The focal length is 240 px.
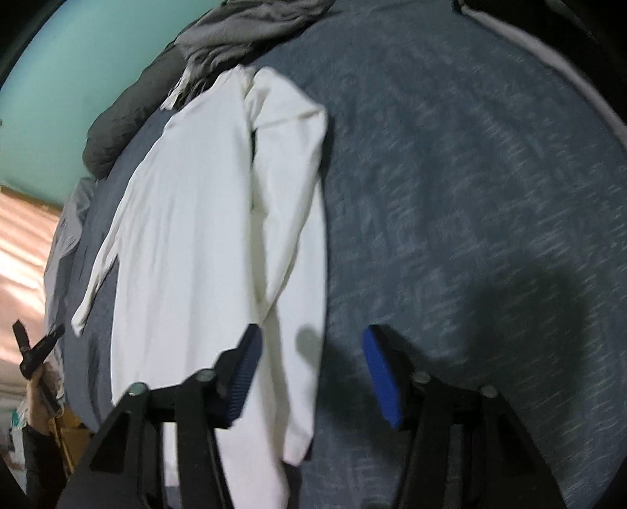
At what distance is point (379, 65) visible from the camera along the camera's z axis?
16.3 cm

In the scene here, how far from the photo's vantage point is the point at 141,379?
0.630 ft

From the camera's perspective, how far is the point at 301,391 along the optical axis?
0.130m

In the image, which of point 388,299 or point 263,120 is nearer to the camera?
point 388,299

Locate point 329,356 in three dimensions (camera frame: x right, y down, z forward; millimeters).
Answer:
(9, 49, 125)

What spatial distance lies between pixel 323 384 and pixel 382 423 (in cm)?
4.0

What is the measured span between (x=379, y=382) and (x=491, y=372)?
2.31 inches

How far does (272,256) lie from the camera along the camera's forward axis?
0.163 m

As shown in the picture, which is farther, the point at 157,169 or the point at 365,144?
the point at 157,169

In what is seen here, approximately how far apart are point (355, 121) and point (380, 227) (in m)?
0.094

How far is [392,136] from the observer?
0.450 ft

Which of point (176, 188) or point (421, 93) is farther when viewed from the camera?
point (176, 188)

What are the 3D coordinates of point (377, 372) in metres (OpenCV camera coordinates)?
(0.025, 0.040, 0.083)

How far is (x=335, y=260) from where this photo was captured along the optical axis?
13.7 cm

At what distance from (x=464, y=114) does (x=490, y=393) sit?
0.161 m

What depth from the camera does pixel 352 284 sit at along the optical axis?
12.9 cm

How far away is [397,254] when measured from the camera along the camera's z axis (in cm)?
11.9

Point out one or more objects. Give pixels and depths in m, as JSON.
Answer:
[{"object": "white long-sleeved shirt", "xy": [188, 235], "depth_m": 0.215}]
